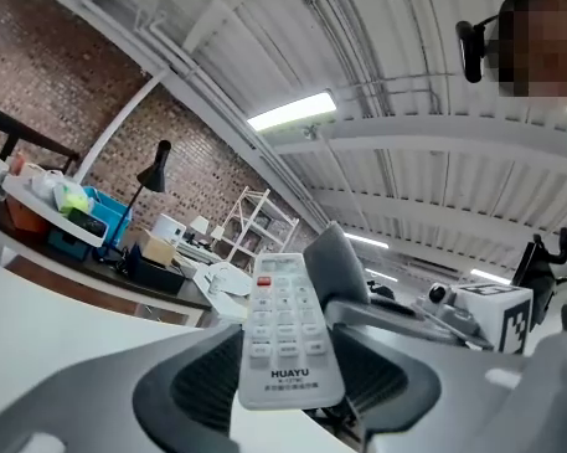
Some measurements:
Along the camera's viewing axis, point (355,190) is 10.5 ft out.
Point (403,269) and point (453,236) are 5.7 ft apart.
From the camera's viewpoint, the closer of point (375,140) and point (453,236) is point (375,140).
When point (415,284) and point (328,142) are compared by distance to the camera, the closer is point (328,142).
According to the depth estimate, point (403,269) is 13.5 ft from the camera.
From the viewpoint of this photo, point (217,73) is 6.8 ft away.
